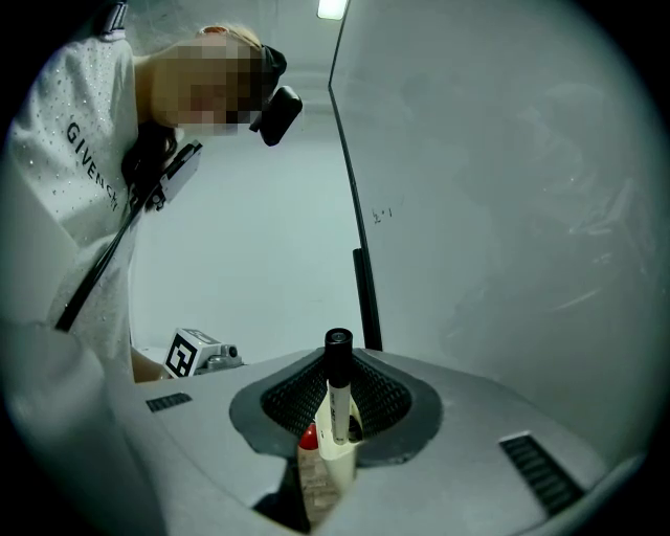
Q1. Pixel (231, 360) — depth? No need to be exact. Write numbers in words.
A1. Nineteen centimetres.

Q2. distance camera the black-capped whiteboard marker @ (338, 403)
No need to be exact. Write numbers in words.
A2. Ten centimetres.

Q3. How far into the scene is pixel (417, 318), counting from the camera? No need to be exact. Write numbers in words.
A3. Fourteen centimetres.

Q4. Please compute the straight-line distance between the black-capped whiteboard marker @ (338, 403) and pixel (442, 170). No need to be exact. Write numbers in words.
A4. Twenty centimetres.

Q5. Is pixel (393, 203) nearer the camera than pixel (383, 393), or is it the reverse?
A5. Pixel (383, 393).

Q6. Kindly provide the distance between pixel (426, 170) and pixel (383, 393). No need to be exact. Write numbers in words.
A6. Sixteen centimetres.

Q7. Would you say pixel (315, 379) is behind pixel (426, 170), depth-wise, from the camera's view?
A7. No.

